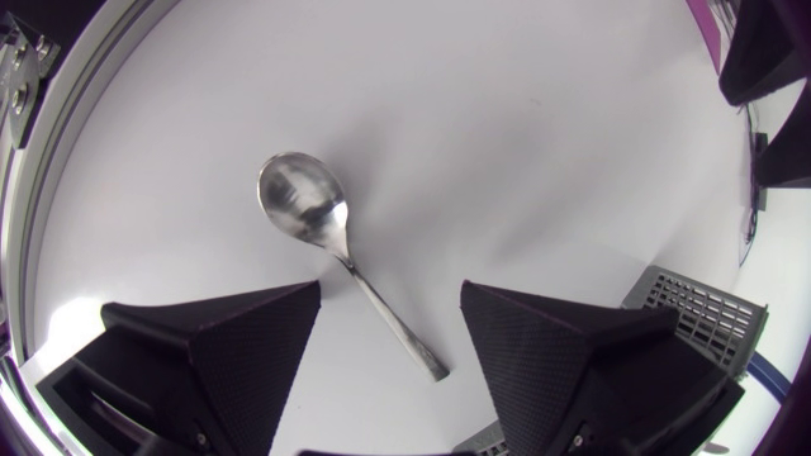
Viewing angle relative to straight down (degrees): 18°
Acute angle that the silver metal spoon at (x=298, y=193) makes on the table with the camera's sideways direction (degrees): 55°
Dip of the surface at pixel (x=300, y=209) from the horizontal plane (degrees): 13°
